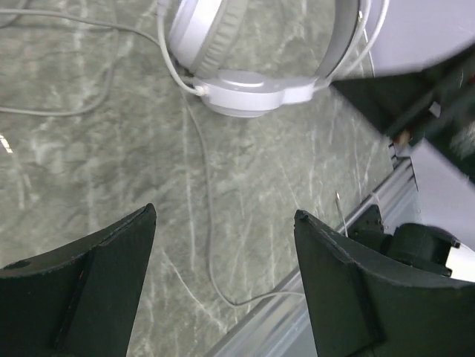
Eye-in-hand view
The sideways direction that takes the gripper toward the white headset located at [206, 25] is left.
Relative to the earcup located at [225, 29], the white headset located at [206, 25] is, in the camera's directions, 1.6 cm left, 0.1 cm up and 0.5 cm back.
